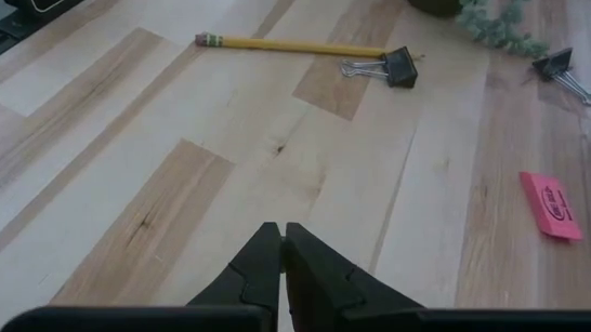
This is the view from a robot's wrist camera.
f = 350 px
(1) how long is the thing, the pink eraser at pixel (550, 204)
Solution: 4.6 cm
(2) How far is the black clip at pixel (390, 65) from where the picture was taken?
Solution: 27.5 cm
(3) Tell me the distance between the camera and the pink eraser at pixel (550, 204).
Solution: 22.2 cm
